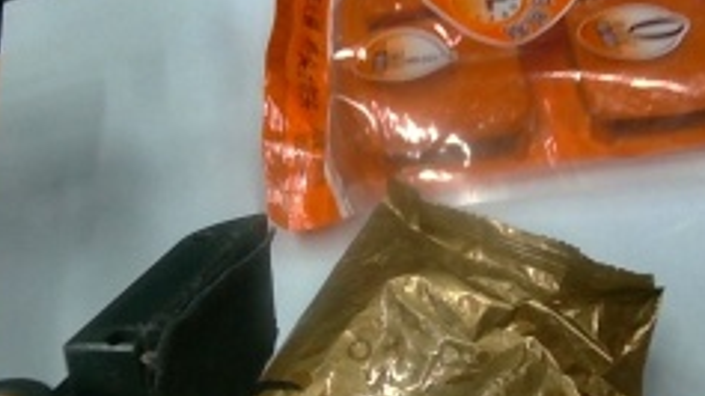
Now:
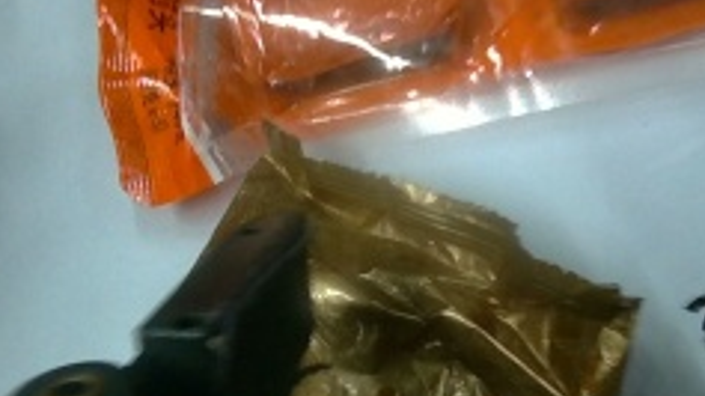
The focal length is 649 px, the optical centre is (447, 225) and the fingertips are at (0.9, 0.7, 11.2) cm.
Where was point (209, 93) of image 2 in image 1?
[343, 156]
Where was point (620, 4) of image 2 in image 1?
[638, 127]
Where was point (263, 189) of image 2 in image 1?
[388, 221]
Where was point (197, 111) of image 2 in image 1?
[335, 167]
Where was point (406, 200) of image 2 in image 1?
[496, 234]
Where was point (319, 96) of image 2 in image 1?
[423, 166]
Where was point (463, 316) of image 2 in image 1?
[540, 304]
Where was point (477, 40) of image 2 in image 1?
[537, 140]
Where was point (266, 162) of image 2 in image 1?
[385, 205]
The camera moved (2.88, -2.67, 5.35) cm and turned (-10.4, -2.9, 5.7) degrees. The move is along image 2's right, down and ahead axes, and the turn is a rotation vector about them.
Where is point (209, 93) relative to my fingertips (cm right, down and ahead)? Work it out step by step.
Match in image 1: (343, 156)
Lens distortion: small
Corrected for the turn = (343, 156) rotated by (10.4, 2.9, -5.7) degrees = (361, 44)
Shift in x = 361 - 209 = 152 px
Pixels from centre = 361 - 447 = -86 px
Depth = (focal length * move right - pixels from centre * move ahead) / shift = (649 * 2.88 - (-86) * 5.35) / 152 = (1869.12 - (-460.1)) / 152 = 2329.22 / 152 = 15.3 cm
Right of the camera = (x - centre x) * depth / focal length = (209 - 447) * 15.3 / 649 = -5.6 cm
Down from the camera = (y - centre y) * depth / focal length = (93 - 225) * 15.3 / 649 = -3.1 cm
From the fingertips = (right, down, depth) - fingertips = (-5.6, -3.1, 15.3) - (0.9, 0.7, 11.2) = (-6.5, -3.8, 4.1) cm
Between the fingers? no
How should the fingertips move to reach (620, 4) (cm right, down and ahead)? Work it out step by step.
Match in image 1: (638, 127)
Lens distortion: small
Corrected for the turn = (638, 127) rotated by (10.4, 2.9, -5.7) degrees = (667, -23)
Shift in x = 667 - 620 = 47 px
Pixels from centre = 667 - 447 = 220 px
Depth = (focal length * move right - pixels from centre * move ahead) / shift = (649 * 2.88 - 220 * 5.35) / 47 = (1869.12 - 1177) / 47 = 692.12 / 47 = 14.7 cm
Right of the camera = (x - centre x) * depth / focal length = (620 - 447) * 14.7 / 649 = 3.9 cm
Down from the camera = (y - centre y) * depth / focal length = (4 - 225) * 14.7 / 649 = -5.0 cm
From the fingertips = (right, down, depth) - fingertips = (3.9, -5.0, 14.7) - (0.9, 0.7, 11.2) = (3.0, -5.7, 3.5) cm
Between the fingers? no
